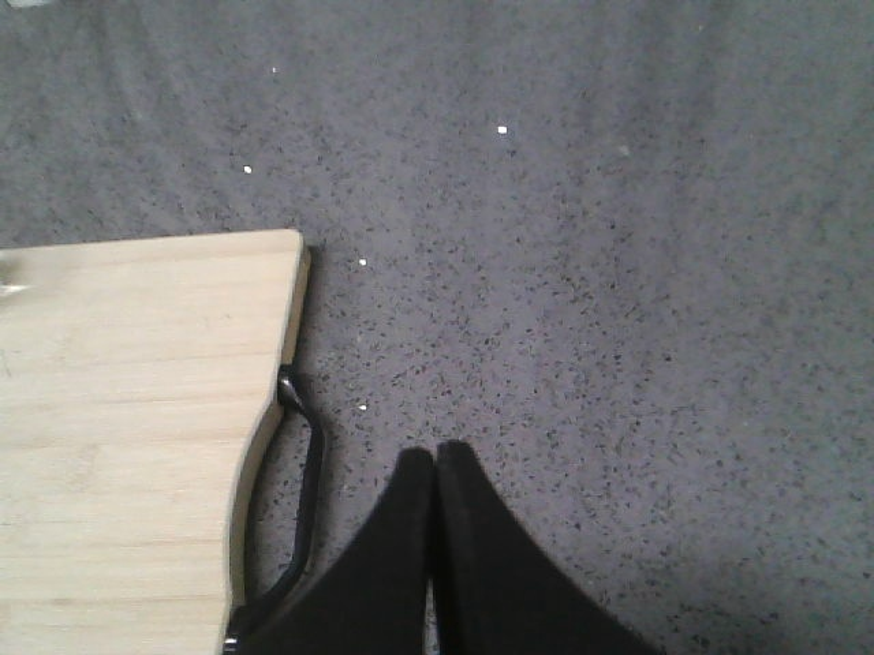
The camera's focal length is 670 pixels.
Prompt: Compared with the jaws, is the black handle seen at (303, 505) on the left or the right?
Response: Looks like left.

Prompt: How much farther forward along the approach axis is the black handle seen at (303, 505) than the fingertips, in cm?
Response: Approx. 10.9 cm.

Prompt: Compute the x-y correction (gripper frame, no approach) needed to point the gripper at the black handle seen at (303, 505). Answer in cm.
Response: It's 5.0 cm to the left and 8.2 cm down in the gripper's frame.

